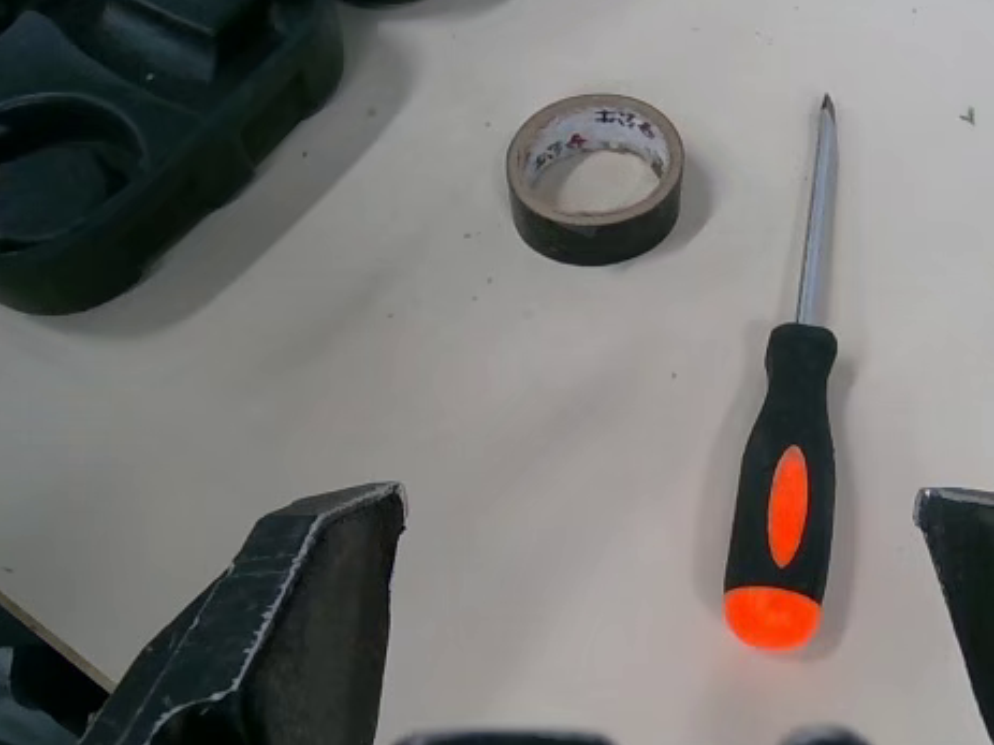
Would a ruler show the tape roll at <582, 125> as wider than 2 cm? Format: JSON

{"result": true}

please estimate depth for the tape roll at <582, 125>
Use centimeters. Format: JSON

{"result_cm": 25.8}

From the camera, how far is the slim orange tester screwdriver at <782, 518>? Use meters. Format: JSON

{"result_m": 0.199}

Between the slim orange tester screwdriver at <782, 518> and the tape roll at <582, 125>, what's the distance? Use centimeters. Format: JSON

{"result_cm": 13.9}

